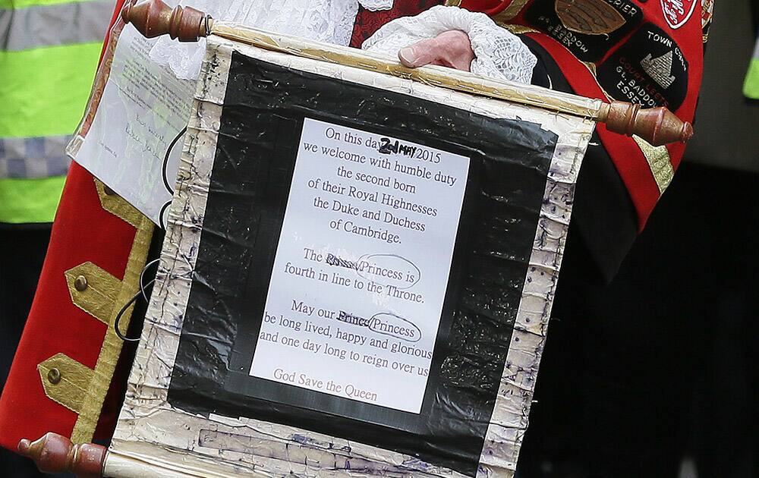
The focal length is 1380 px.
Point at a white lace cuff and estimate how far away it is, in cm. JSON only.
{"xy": [481, 37], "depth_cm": 146.2}
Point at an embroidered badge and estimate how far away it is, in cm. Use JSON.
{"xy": [647, 70], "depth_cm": 157.0}
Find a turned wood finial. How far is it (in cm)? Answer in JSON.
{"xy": [645, 123], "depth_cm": 136.8}
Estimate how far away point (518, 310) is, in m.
1.39
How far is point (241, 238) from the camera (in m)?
1.40
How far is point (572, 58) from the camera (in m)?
1.58
